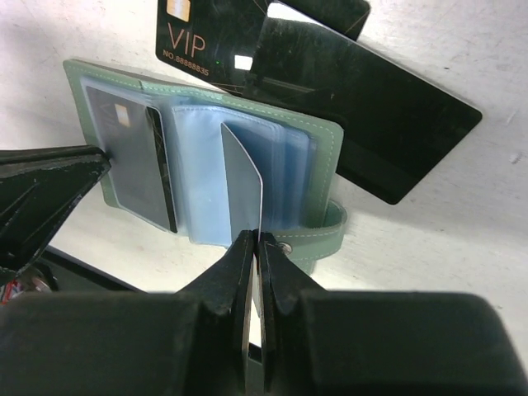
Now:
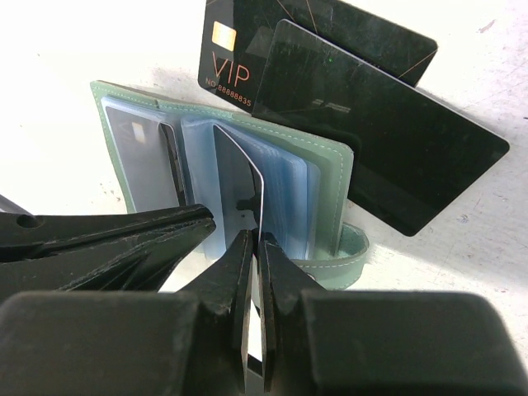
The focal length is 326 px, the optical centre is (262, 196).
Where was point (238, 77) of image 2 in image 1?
[195, 48]
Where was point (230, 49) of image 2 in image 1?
[185, 19]
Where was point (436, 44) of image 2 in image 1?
[368, 5]
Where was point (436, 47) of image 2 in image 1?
[369, 8]
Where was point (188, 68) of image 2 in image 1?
[143, 40]
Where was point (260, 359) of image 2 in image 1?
hidden
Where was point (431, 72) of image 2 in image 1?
[366, 31]
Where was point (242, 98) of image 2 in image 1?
[199, 68]
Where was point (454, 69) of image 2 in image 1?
[386, 27]
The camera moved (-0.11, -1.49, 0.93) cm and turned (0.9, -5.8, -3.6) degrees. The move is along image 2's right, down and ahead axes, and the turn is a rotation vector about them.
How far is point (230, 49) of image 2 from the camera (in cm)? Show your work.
Match in image 1: (185, 19)
Lens distortion: small
With the camera's turn undone = (185, 19) rotated by (-0.9, 5.8, 3.6) degrees = (230, 25)
Disparity in y = 25 − 49 = -24 px
Pixels from centre = 25 − 196 = -171 px
Depth = (focal length × move down − pixels from centre × move ahead) / disparity = (326 × (-1.49) − (-171) × 0.93) / (-24) = (-485.74 − (-159.03)) / (-24) = -326.71 / (-24) = 13.6 cm
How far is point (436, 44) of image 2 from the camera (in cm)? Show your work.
Match in image 1: (368, 5)
Lens distortion: small
With the camera's turn undone = (368, 5) rotated by (-0.9, 5.8, 3.6) degrees = (417, 12)
Disparity in y = 12 − 44 = -32 px
Pixels from centre = 12 − 196 = -184 px
Depth = (focal length × move down − pixels from centre × move ahead) / disparity = (326 × (-1.49) − (-184) × 0.93) / (-32) = (-485.74 − (-171.12)) / (-32) = -314.62 / (-32) = 9.8 cm
